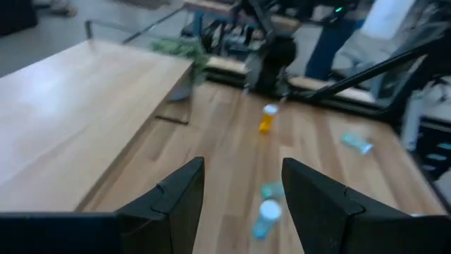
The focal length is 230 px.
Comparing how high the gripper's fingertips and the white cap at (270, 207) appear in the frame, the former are higher.
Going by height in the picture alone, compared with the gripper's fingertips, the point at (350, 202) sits lower.
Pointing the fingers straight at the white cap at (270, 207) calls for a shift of 1.8 inches right and 5.7 inches down.
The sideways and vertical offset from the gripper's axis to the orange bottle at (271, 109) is 3.3 inches right and 2.9 inches down.
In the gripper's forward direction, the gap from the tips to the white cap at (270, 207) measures 5.9 inches.
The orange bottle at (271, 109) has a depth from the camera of 19.4 inches.
